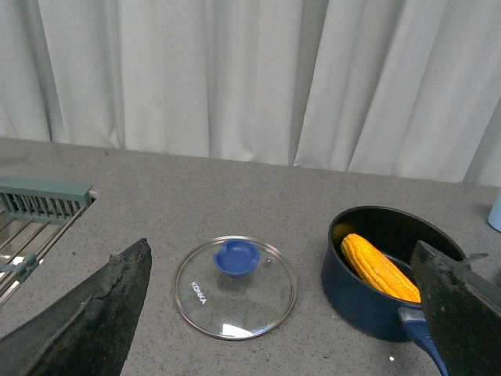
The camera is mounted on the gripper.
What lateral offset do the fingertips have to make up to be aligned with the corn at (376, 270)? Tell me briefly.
For the corn at (376, 270): 14.7 cm right.
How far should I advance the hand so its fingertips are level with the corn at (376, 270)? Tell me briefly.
Approx. 20.5 cm.
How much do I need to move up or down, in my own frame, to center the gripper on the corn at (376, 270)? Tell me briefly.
Approximately 20.8 cm down.
